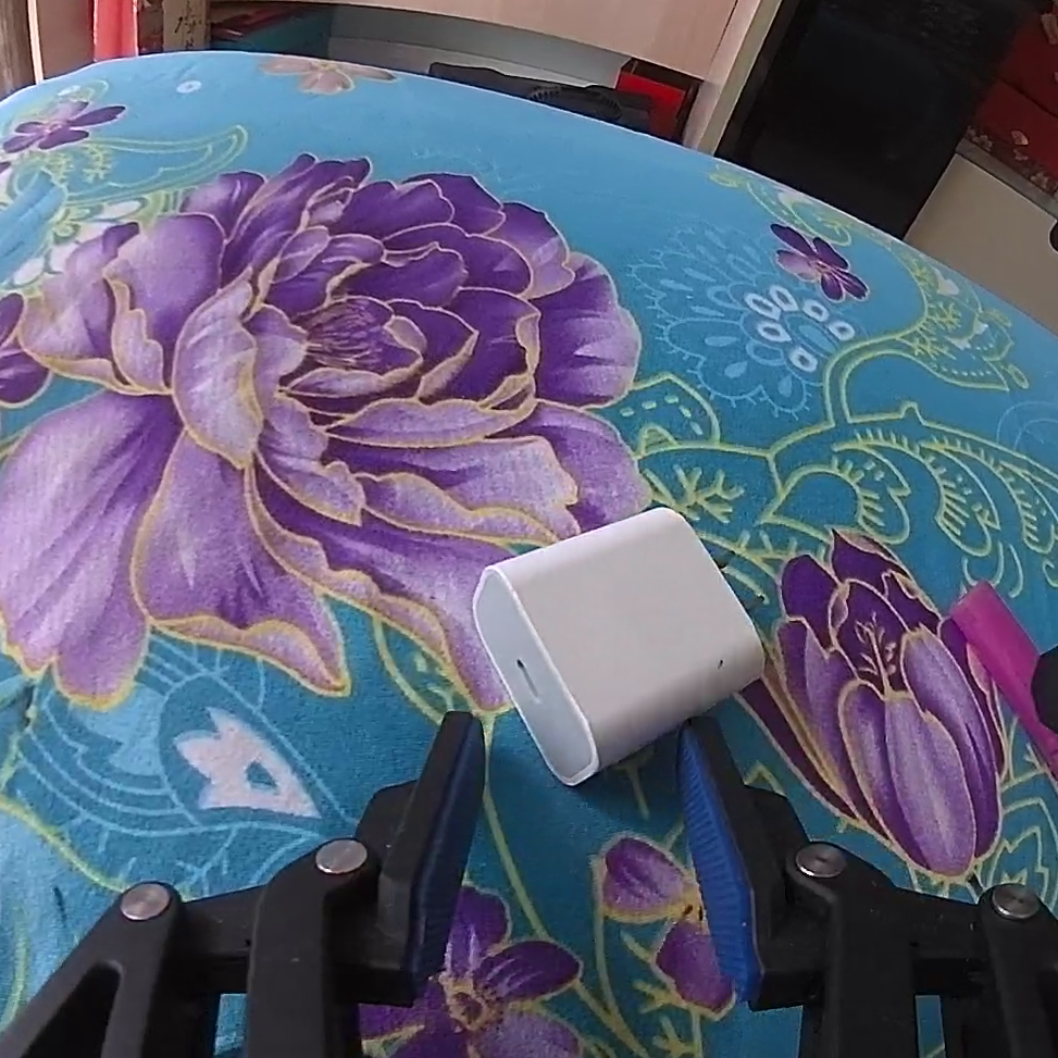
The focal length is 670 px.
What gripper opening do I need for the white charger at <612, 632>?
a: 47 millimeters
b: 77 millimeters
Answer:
a
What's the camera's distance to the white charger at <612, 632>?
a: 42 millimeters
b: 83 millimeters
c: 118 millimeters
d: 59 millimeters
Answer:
c
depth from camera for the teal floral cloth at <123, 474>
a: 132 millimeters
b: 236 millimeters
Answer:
a
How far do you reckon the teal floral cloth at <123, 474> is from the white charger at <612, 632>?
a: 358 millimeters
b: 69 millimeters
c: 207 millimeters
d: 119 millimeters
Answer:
d
